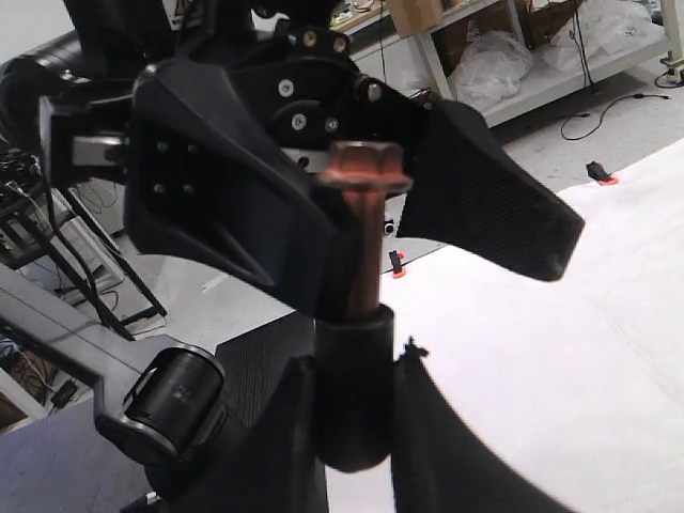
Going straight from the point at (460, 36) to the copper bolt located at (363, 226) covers 309.6 centimetres.
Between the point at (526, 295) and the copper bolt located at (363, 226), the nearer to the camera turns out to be the copper bolt located at (363, 226).
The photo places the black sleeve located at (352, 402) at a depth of 10.5 centimetres.
